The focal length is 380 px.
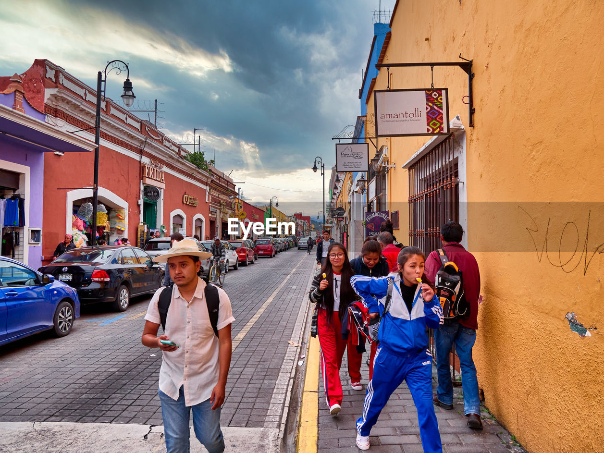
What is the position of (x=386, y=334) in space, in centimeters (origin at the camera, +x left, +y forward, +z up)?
(-69, 312, -88)

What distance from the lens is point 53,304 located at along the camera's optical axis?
21.8 feet

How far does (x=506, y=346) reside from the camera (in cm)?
351

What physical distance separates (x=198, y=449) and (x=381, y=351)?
68.0 inches

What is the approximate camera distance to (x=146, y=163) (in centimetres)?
2140

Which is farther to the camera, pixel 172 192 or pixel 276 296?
pixel 172 192

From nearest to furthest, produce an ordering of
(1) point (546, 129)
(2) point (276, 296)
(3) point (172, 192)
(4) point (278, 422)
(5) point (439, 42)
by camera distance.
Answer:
(1) point (546, 129) → (4) point (278, 422) → (5) point (439, 42) → (2) point (276, 296) → (3) point (172, 192)

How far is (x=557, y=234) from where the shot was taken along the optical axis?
278cm

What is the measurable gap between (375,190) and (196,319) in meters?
12.0

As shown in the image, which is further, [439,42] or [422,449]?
[439,42]

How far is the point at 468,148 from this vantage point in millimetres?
4708

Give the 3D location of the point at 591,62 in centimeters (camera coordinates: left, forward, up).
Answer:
(-185, 245, 105)

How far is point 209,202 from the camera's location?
110ft

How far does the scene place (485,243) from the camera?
410 centimetres

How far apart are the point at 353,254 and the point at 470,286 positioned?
19.0m

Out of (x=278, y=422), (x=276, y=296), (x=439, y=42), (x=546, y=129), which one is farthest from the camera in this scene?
(x=276, y=296)

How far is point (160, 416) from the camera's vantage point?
379 cm

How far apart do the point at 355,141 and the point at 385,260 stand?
1774cm

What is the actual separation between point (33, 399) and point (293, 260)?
2479 centimetres

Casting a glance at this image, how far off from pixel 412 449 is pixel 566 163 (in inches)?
99.0

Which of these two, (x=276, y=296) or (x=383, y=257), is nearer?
(x=383, y=257)

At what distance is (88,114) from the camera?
15825 mm

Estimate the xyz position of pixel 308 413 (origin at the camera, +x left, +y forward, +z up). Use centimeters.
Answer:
(-6, 392, -190)
